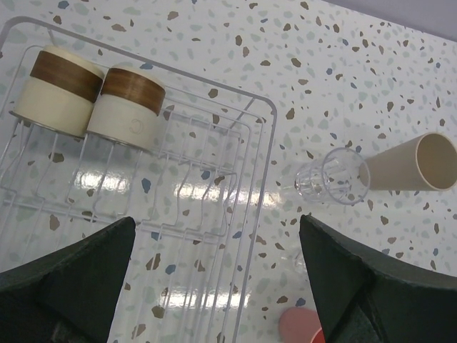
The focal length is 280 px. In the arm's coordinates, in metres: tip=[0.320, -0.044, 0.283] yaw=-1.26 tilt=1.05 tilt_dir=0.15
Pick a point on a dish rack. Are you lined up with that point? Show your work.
Dish rack: at (191, 192)
Where the gripper would land if lowered vertically: (175, 223)
Gap right in the image: about 0.022 m
Gap up in the image: about 0.045 m
Image right, in the arm's axes = (cos(yaw), sin(yaw)) = (cos(-1.26), sin(-1.26)) = (0.306, -0.952)
Image up, in the arm's axes = (-sin(yaw), cos(yaw)) = (0.952, 0.306)
Move = gap right * image right + gap up * image up = 0.022 * (0.306, -0.952) + 0.045 * (0.952, 0.306) = (0.050, -0.007) m
Goal = tip + move = (0.320, -0.044) + (0.050, -0.007) = (0.370, -0.051) m
Length of the move = sqrt(0.050^2 + (-0.007)^2) = 0.050 m
Lined up (within 0.02 m)? 0.050 >= 0.02, so no
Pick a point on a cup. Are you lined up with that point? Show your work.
Cup: at (59, 94)
Where the gripper would land if lowered vertically: (175, 223)
Gap right in the image: about -0.133 m
Gap up in the image: about 0.131 m
Image right, in the arm's axes = (cos(yaw), sin(yaw)) = (cos(-1.26), sin(-1.26)) = (0.306, -0.952)
Image up, in the arm's axes = (-sin(yaw), cos(yaw)) = (0.952, 0.306)
Move = gap right * image right + gap up * image up = -0.133 * (0.306, -0.952) + 0.131 * (0.952, 0.306) = (0.084, 0.167) m
Goal = tip + move = (0.320, -0.044) + (0.084, 0.167) = (0.404, 0.123) m
Length of the move = sqrt(0.084^2 + 0.167^2) = 0.187 m
Lined up (within 0.02 m)? 0.187 >= 0.02, so no
